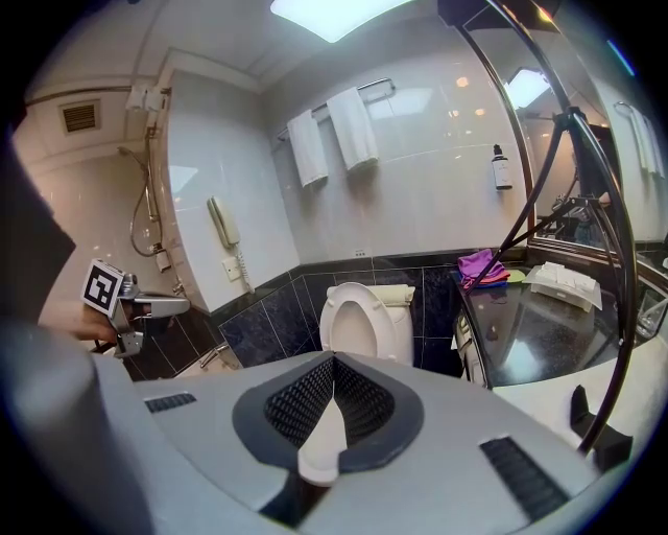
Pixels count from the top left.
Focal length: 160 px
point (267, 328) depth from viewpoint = 74.4 cm
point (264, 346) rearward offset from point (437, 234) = 14.3 cm
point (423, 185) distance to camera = 53.1 cm
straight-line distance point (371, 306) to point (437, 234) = 40.6 cm
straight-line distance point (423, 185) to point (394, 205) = 14.4 cm
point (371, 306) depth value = 59.0 cm
